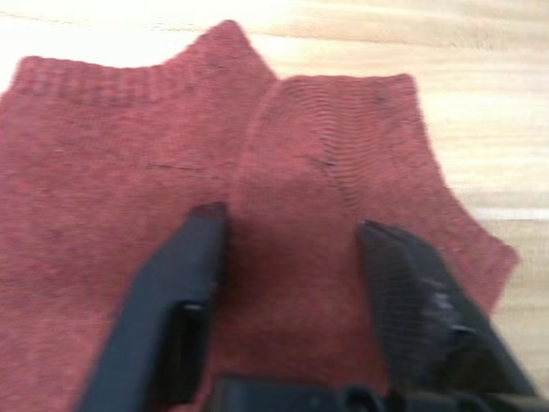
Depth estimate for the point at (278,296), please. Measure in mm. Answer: Close to 97 mm.
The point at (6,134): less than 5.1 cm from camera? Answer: No.
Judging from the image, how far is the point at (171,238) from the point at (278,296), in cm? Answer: Best guess: 3.5 cm.
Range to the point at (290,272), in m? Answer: Roughly 0.099 m from the viewpoint.
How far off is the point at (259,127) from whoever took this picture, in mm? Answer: Close to 109 mm.
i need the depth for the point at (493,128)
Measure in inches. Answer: The depth is 5.6 in.
